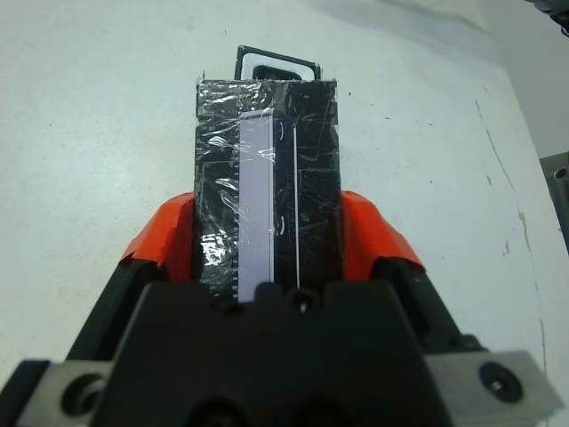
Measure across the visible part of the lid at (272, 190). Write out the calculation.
Physical size ~ 5.9 cm
Edge pixels: (195, 190), (340, 190)
Size in the image = 340 - 195 = 145 px
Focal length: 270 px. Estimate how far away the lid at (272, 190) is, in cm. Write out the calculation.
Depth = focal length * physical size / size in the image = 270 * 5.9 / 145 = 11.0 cm
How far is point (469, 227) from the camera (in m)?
0.169
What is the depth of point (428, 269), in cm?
15.4
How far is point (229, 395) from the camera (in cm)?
4.1
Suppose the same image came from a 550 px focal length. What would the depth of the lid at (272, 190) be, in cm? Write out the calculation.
Depth = focal length * physical size / size in the image = 550 * 5.9 / 145 = 22.4 cm
